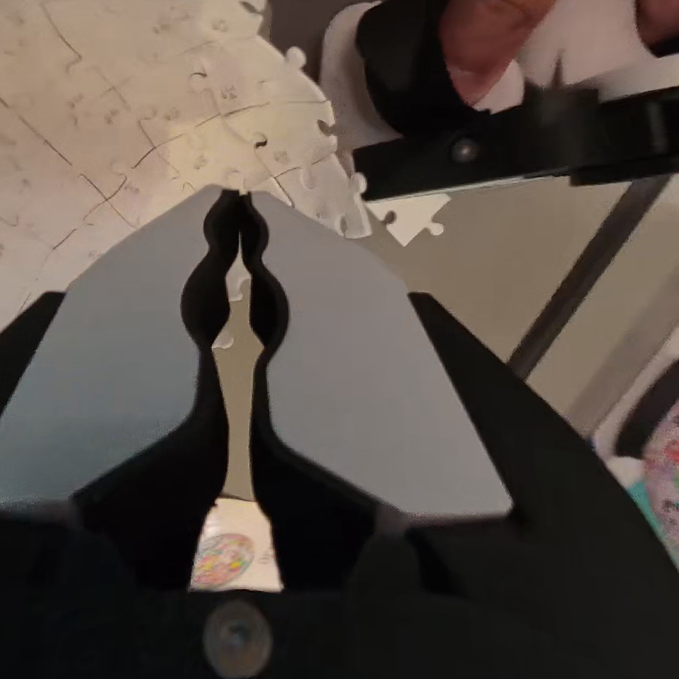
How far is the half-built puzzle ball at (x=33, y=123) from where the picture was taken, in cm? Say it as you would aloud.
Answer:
Fifteen centimetres.
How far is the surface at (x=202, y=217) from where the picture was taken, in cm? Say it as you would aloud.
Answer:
Eleven centimetres.
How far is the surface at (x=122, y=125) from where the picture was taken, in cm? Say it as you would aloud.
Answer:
Seventeen centimetres.
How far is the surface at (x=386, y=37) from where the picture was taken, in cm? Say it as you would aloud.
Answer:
Thirteen centimetres.
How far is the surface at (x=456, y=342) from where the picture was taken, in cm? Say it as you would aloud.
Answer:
Nine centimetres.
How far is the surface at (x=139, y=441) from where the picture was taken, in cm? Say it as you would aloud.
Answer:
Seven centimetres.
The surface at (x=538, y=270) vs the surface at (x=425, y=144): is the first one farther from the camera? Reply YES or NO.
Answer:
YES.
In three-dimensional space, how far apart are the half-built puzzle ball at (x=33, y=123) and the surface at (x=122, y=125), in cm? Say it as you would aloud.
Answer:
Three centimetres.
